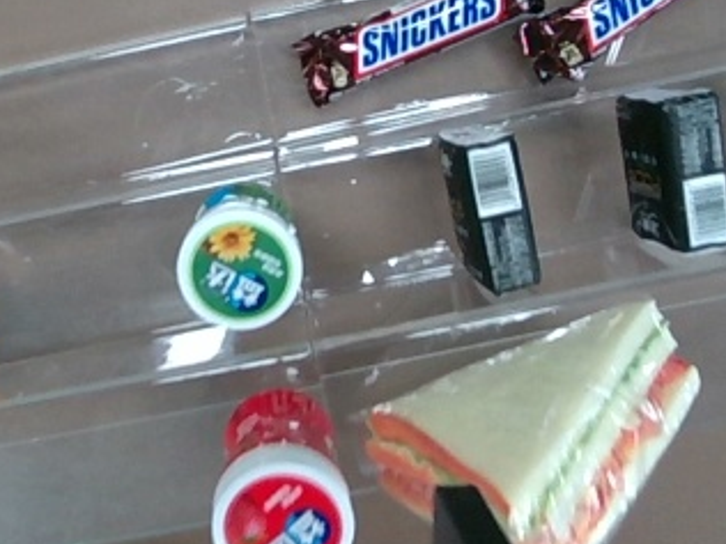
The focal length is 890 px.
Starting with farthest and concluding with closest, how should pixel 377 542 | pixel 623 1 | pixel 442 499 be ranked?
1. pixel 377 542
2. pixel 623 1
3. pixel 442 499

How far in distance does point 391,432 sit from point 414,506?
3.4 centimetres

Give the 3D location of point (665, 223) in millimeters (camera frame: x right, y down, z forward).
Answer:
(142, -24, 443)

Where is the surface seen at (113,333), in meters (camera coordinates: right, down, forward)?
(-0.160, 0.040, 0.559)

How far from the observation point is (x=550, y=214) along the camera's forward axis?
1.857ft

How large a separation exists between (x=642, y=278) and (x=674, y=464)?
0.767ft

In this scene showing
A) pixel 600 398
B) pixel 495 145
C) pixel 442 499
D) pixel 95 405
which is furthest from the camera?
pixel 95 405

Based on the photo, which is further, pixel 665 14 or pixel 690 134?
pixel 665 14

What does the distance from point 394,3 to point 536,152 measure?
0.414 ft

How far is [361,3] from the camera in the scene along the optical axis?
1.734ft

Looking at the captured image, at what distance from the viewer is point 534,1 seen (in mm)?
495

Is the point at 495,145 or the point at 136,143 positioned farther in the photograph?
the point at 136,143

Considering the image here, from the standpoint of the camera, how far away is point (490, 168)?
415 millimetres

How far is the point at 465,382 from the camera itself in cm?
40.8

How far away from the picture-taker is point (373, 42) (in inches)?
19.21

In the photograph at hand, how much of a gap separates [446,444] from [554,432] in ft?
0.139

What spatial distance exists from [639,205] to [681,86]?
0.066 metres

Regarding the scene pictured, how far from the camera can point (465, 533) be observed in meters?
0.126

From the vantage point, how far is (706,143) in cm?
42.5

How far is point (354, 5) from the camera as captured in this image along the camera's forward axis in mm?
528

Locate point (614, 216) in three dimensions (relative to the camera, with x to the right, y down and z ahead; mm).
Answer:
(153, -35, 570)

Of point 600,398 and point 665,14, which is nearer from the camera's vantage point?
point 600,398

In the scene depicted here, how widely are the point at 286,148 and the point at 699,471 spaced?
0.343 metres
